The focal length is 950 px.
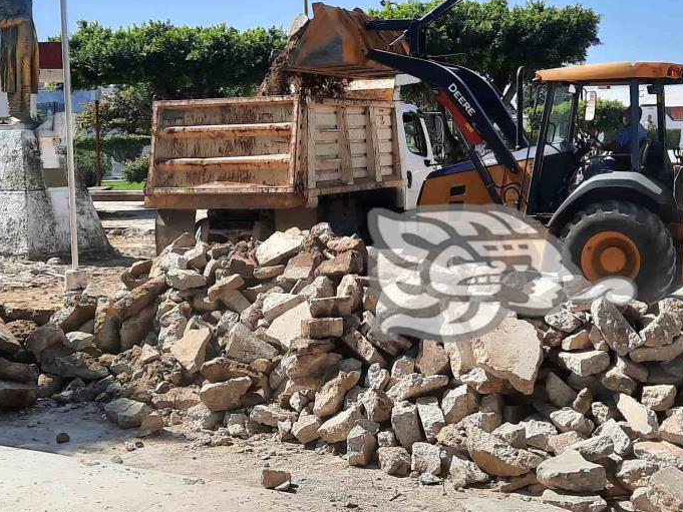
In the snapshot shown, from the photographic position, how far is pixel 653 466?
4866 millimetres

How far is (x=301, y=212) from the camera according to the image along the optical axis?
33.9 ft

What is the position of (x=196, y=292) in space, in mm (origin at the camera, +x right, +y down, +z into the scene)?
(-1208, 297, 7929)

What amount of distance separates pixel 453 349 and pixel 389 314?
0.81 metres

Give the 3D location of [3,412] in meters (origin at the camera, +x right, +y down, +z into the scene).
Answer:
(-2.42, 1.12, 6.92)

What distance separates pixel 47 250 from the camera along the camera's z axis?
1433 centimetres

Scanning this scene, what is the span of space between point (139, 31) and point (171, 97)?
2900 mm

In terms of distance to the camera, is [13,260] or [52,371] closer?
[52,371]

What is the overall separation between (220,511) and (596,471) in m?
2.01

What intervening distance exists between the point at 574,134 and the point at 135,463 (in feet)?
18.8

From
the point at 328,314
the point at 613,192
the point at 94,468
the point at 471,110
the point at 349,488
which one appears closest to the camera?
the point at 94,468

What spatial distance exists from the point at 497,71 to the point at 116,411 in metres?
28.4

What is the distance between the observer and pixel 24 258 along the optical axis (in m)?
14.2

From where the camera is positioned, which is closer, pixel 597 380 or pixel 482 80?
pixel 597 380

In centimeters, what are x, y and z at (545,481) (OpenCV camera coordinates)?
(105, 116, 491)

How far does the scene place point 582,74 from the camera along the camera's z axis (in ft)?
29.4

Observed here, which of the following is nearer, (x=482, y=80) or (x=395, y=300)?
(x=395, y=300)

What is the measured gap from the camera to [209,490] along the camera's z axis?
13.6 ft

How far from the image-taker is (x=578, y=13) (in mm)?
31362

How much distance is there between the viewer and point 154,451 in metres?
6.11

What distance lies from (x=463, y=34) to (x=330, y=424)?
2691 cm

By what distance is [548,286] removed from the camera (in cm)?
664

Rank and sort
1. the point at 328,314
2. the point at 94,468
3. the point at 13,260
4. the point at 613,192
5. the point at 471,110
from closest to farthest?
the point at 94,468 < the point at 328,314 < the point at 613,192 < the point at 471,110 < the point at 13,260
